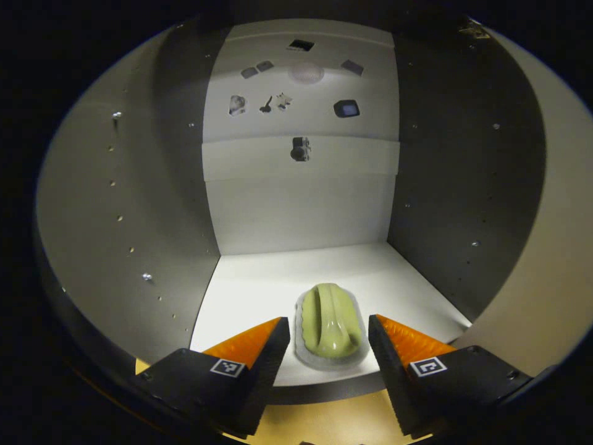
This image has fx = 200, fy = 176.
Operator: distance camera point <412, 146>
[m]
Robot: The camera is 0.284 m from point <412, 146>.
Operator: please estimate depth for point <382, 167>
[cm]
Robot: I'd say 34.5 cm.
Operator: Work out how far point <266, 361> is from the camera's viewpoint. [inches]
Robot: Its depth is about 3.3 in.
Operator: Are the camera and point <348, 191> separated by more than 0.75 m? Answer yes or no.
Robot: no
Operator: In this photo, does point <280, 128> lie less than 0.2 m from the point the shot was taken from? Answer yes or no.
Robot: no
